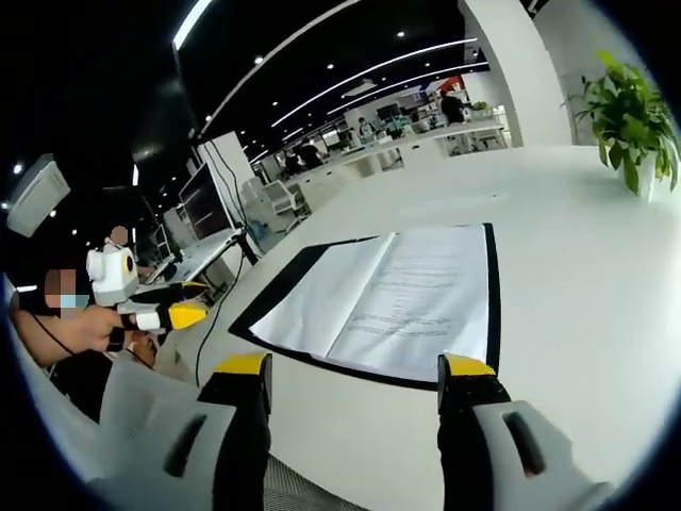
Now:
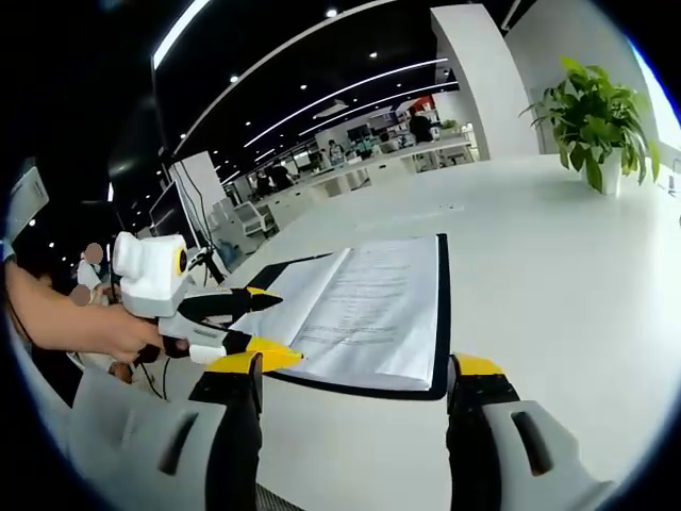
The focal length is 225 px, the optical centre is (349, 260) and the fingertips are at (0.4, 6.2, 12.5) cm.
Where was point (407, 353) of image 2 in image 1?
[463, 346]
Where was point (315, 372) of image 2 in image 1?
[369, 363]
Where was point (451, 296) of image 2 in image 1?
[500, 289]
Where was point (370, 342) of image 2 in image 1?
[425, 334]
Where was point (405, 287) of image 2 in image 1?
[457, 278]
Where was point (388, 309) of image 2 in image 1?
[441, 299]
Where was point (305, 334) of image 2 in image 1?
[356, 323]
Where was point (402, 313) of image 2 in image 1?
[456, 305]
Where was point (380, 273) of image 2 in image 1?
[429, 261]
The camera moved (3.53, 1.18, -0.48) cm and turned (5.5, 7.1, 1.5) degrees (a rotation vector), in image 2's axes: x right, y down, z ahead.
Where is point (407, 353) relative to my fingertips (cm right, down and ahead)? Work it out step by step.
Same point in image 1: (463, 346)
Lens distortion: too large to triangulate
Estimated depth ≈ 19.9 cm
Right of the camera ≈ 5.6 cm
Down from the camera ≈ 9.0 cm
Offset = (right, down, depth) - fingertips = (5.6, 9.0, 19.9) - (0.4, 6.2, 12.5) = (5.2, 2.8, 7.4) cm
Between the fingers? no
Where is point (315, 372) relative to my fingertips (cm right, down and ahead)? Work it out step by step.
Same point in image 1: (369, 363)
Lens distortion: too large to triangulate
Estimated depth ≈ 22.4 cm
Right of the camera ≈ -3.7 cm
Down from the camera ≈ 12.3 cm
Offset = (right, down, depth) - fingertips = (-3.7, 12.3, 22.4) - (0.4, 6.2, 12.5) = (-4.1, 6.1, 9.9) cm
Between the fingers? no
